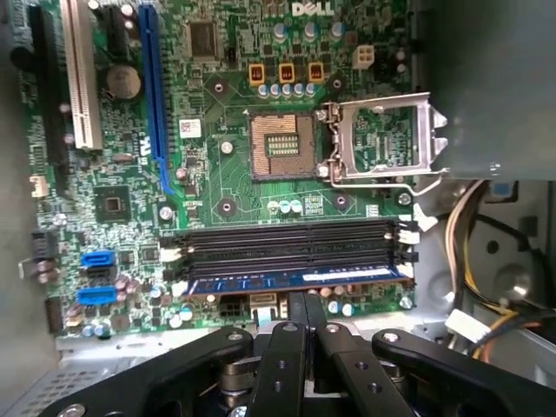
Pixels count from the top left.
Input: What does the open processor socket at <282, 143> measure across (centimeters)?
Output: About 4.1 centimeters.
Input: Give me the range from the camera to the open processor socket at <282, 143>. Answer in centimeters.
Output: It's about 22.0 centimeters away.
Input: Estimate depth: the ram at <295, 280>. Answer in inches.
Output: I'd estimate 8.3 inches.
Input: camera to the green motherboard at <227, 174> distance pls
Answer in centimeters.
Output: I'd say 22.1 centimeters.
